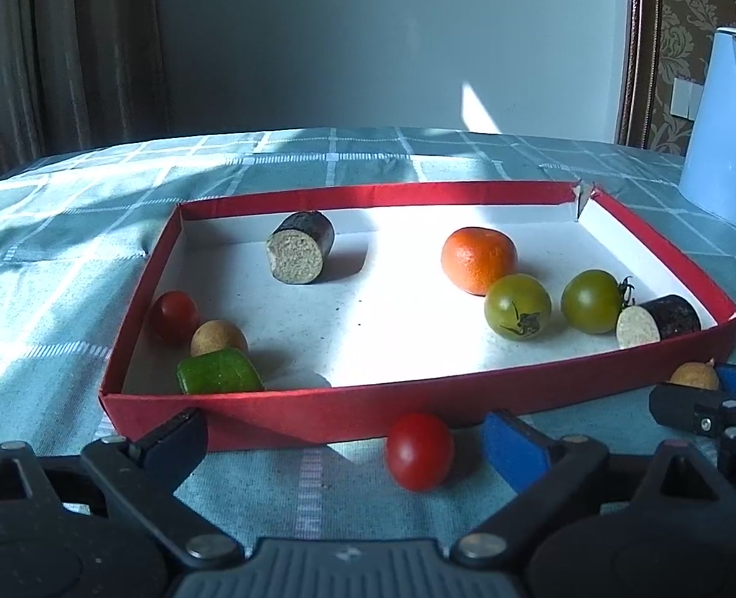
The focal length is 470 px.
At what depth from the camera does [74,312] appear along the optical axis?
24.0 cm

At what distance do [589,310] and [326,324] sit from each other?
138 mm

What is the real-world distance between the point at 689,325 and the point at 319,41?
1100 mm

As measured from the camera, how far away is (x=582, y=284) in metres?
0.23

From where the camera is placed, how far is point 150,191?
399 millimetres

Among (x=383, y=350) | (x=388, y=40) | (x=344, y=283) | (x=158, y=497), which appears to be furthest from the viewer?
(x=388, y=40)

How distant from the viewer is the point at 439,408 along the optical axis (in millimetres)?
168

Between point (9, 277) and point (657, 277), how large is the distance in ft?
1.52

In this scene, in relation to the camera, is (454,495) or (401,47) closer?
(454,495)

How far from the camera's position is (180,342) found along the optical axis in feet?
0.70

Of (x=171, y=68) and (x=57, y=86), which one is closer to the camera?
(x=57, y=86)

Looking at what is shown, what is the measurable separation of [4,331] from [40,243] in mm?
124

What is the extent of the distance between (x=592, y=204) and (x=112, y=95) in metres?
1.16

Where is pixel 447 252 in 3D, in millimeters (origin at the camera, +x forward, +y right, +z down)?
(259, 45, -26)

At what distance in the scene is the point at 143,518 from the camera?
6.4cm

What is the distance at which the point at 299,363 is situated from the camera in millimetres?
211

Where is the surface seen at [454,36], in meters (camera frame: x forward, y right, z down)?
(0.961, 0.210, -0.619)

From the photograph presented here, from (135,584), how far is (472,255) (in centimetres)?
22.9

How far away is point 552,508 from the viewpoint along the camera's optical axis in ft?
0.23

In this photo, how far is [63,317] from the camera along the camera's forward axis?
23.5 cm

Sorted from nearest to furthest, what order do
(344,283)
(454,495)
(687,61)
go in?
(454,495) < (344,283) < (687,61)

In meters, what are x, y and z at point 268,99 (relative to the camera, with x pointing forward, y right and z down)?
(1.133, -0.261, -0.531)

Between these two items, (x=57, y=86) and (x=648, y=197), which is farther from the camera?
(x=57, y=86)
